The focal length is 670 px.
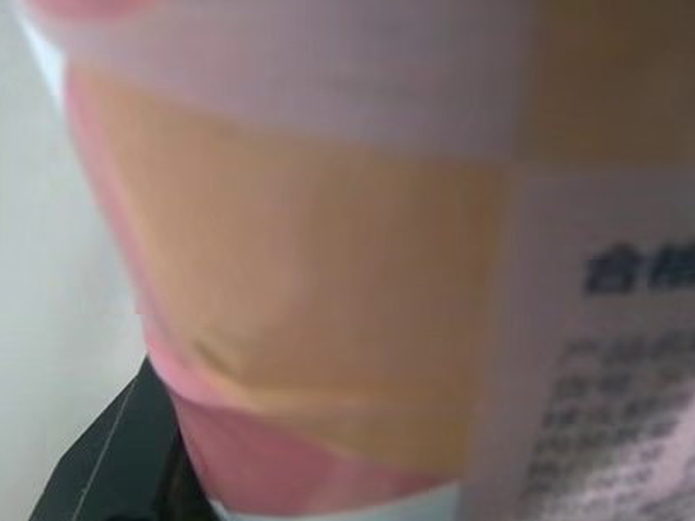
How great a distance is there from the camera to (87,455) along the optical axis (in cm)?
6.3

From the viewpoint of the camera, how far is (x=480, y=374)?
0.046 metres

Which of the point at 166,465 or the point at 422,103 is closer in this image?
the point at 422,103

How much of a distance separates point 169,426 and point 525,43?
0.156 feet

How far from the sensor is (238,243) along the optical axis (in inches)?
1.84

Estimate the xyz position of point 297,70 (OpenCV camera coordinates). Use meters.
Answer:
(-0.003, -0.011, 0.039)

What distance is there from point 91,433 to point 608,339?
0.048m

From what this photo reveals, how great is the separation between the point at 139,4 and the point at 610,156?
0.098 ft

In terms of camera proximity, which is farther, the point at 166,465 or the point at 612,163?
the point at 166,465

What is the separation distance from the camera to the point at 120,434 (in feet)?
0.211

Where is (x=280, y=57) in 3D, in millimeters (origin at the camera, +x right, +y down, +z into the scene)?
(-4, -12, 39)

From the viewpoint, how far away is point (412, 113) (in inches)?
1.52

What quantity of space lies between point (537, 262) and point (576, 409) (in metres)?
0.013

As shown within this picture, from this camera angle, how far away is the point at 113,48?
0.045 m

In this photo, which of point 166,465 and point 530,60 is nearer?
point 530,60

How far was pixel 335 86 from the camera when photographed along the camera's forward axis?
3.9 centimetres

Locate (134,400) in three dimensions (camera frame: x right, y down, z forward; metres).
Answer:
(-0.021, 0.014, 0.068)

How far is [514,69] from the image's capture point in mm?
37

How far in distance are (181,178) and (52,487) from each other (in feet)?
0.110

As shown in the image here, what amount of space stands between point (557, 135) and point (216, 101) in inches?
0.82

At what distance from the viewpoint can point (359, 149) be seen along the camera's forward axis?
4.0 cm
